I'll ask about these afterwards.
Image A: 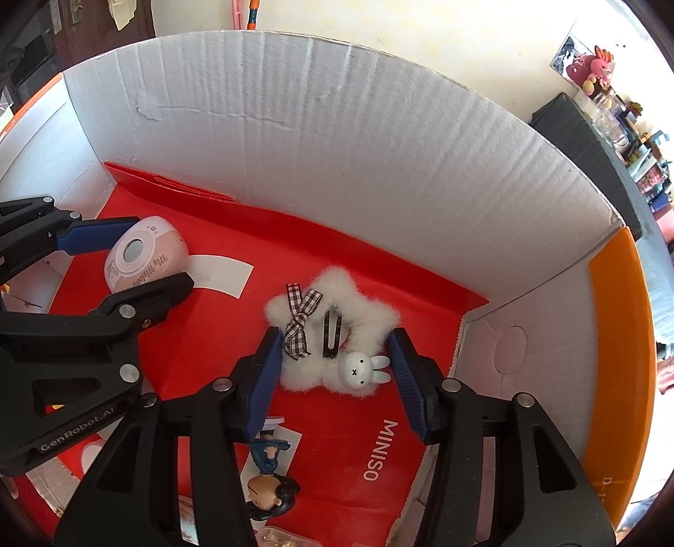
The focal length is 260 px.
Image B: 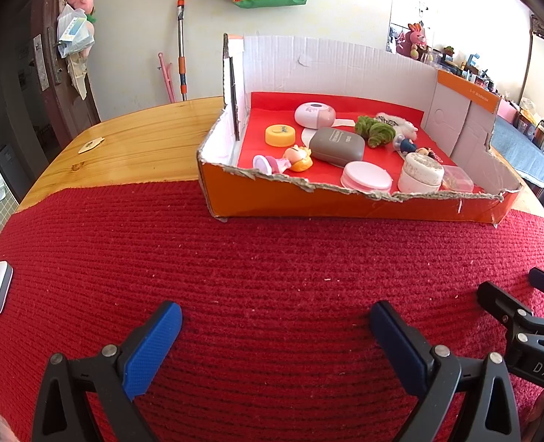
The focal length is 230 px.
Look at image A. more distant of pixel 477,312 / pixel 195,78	pixel 477,312
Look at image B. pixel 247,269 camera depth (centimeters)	12.3
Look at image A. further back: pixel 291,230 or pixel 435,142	pixel 291,230
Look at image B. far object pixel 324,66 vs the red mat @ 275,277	pixel 324,66
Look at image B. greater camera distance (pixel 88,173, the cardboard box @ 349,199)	pixel 88,173
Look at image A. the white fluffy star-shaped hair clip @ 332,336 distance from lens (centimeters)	11.2
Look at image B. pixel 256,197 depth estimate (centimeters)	12.5
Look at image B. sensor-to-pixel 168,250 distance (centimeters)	13.2
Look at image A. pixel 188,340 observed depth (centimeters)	11.6
